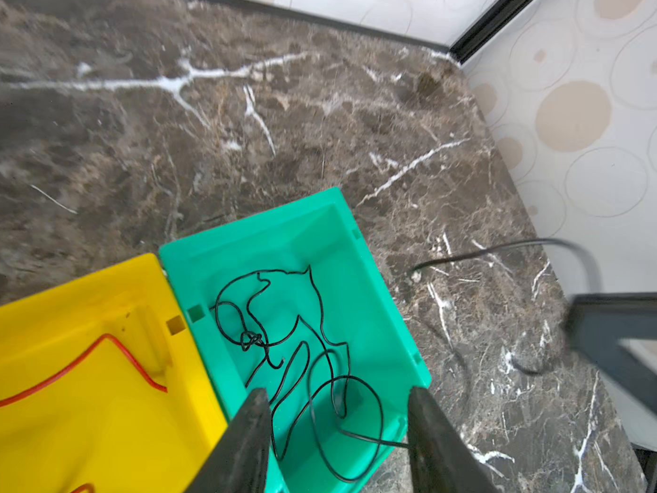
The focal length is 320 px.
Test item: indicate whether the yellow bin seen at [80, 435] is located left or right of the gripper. left
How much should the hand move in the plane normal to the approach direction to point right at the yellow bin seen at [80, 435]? 13.9 centimetres to the left, 8.5 centimetres down
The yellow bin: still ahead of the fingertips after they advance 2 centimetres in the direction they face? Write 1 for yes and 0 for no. 1
